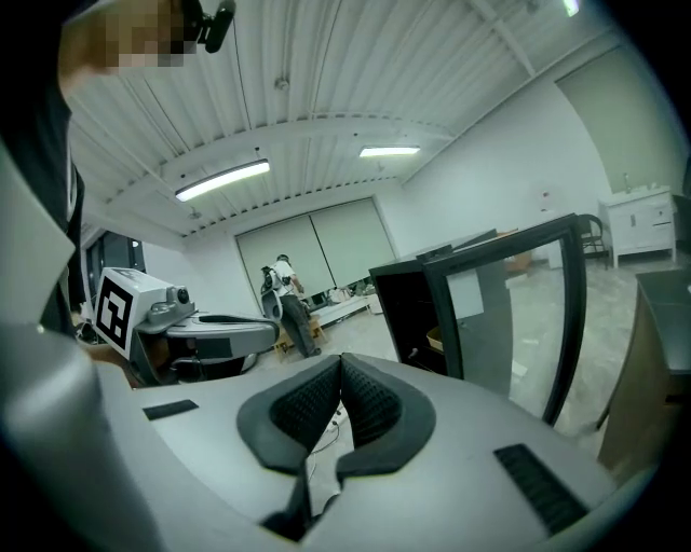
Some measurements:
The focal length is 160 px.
measured depth of the point at <354, 139>: 2.20m
camera depth of the point at <471, 161>: 2.28m
shallower of the point at <402, 232> and the point at <253, 220>: the point at <253, 220>
camera depth of the point at <379, 235>: 4.13m
the point at <354, 248> distance to camera: 4.00m
